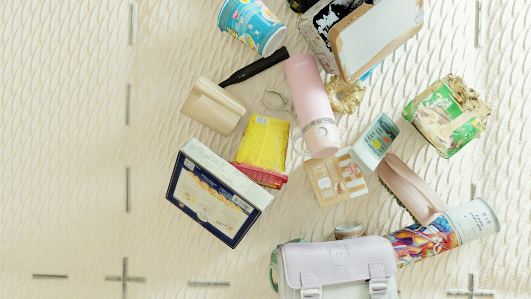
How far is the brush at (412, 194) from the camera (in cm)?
71.0
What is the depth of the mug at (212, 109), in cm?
72.5
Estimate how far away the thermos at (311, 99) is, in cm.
70.9
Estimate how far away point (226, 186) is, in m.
0.698
